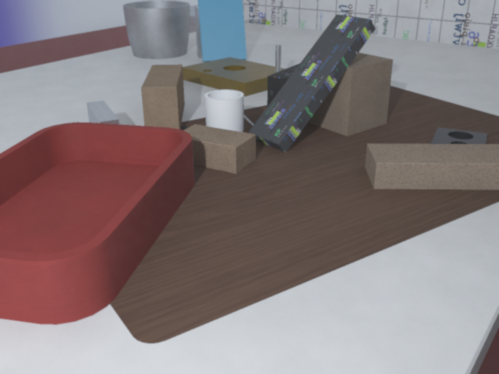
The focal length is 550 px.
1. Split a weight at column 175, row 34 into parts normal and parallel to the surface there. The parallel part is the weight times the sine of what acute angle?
83°
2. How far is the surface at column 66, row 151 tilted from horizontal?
90°
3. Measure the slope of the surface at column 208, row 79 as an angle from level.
89°
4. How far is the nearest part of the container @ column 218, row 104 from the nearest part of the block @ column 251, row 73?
7.3 in
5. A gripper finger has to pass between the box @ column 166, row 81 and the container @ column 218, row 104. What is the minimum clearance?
1.7 in
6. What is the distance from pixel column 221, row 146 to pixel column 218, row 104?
3.2 in
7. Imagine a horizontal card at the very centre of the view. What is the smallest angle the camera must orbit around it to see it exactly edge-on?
25°
